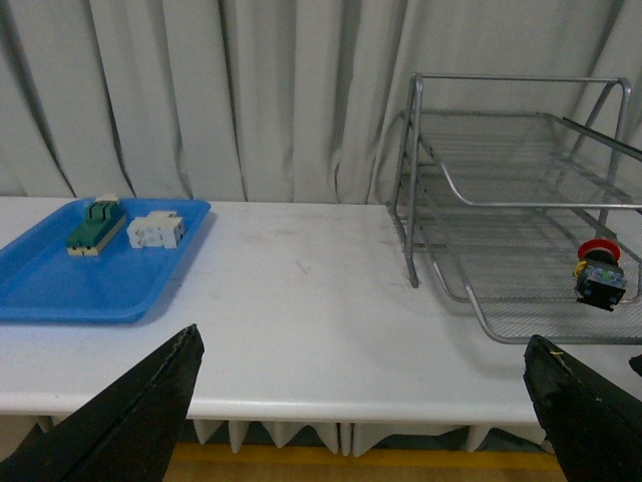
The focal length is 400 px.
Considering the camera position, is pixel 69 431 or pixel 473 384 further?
pixel 473 384

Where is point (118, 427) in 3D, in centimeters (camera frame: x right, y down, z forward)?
(-3.4, 3.1, 6.7)

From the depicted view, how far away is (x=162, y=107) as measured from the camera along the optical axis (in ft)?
2.138

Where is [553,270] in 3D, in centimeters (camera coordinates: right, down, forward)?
(34.2, 3.5, 58.4)

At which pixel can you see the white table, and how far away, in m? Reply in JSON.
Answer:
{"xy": [300, 302], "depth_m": 0.524}

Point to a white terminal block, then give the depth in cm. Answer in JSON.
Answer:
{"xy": [156, 228], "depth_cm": 61.7}

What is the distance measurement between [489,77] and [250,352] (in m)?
0.527

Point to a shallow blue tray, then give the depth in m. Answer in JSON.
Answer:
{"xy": [60, 285], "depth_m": 0.548}

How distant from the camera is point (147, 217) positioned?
647mm

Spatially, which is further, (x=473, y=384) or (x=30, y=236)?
(x=30, y=236)

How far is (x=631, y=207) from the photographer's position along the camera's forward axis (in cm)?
44.2

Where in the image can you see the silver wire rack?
(410, 181)

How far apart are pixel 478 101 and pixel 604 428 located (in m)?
0.658

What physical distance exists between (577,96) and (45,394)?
820 millimetres

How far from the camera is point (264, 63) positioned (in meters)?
0.614

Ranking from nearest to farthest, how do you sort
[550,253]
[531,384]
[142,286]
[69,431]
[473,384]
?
[69,431] → [531,384] → [473,384] → [142,286] → [550,253]

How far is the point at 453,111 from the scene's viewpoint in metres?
0.642

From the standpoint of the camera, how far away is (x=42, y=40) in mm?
602

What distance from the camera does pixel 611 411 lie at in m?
0.072

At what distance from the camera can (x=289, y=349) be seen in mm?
454

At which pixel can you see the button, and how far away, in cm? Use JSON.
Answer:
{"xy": [600, 273], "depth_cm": 38.8}

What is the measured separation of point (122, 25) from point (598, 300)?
0.713 m
